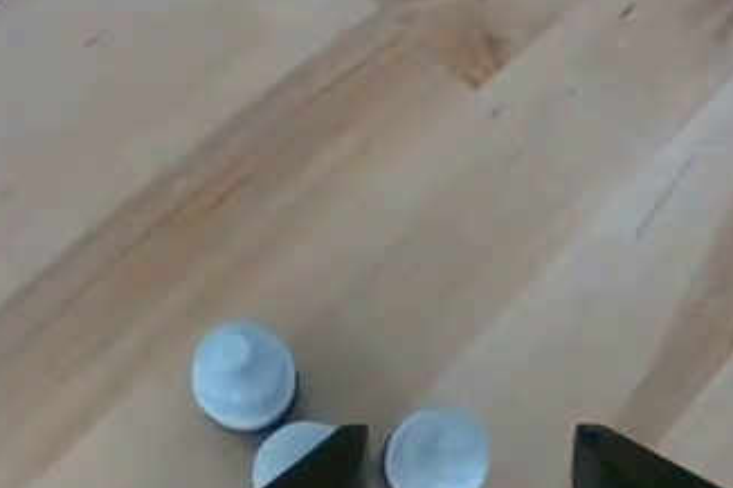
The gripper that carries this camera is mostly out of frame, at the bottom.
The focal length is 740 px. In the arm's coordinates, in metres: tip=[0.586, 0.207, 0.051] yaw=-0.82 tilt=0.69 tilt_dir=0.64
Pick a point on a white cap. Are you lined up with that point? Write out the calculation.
White cap: pixel (437, 448)
Where the gripper would land, going straight down: (473, 477)
Gap right in the image ≈ -0.006 m
Gap up in the image ≈ 0.005 m
Image right, in the arm's axes = (cos(yaw), sin(yaw)) = (cos(-0.82), sin(-0.82)) = (0.682, -0.731)
Image up, in the arm's axes = (-sin(yaw), cos(yaw)) = (0.731, 0.682)
Move = gap right × image right + gap up × image up = -0.006 × (0.682, -0.731) + 0.005 × (0.731, 0.682) = (0.000, 0.008) m
Target = tip + move = (0.586, 0.207) + (0.000, 0.008) = (0.586, 0.215) m
Length of the move = √(0.000² + 0.008²) = 0.008 m
Lined up (within 0.02 m)? 0.008 < 0.02, so yes
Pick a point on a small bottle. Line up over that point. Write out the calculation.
Small bottle: pixel (293, 435)
Where the gripper would land, going straight down: (473, 477)
Gap right in the image ≈ -0.029 m
Gap up in the image ≈ 0.008 m
Image right, in the arm's axes = (cos(yaw), sin(yaw)) = (cos(-0.82), sin(-0.82)) = (0.682, -0.731)
Image up, in the arm's axes = (-sin(yaw), cos(yaw)) = (0.731, 0.682)
Move = gap right × image right + gap up × image up = -0.029 × (0.682, -0.731) + 0.008 × (0.731, 0.682) = (-0.014, 0.027) m
Target = tip + move = (0.586, 0.207) + (-0.014, 0.027) = (0.572, 0.234) m
Length of the move = √((-0.014)² + 0.027²) = 0.030 m
Already lined up (within 0.02 m)? 0.030 ≥ 0.02, so no
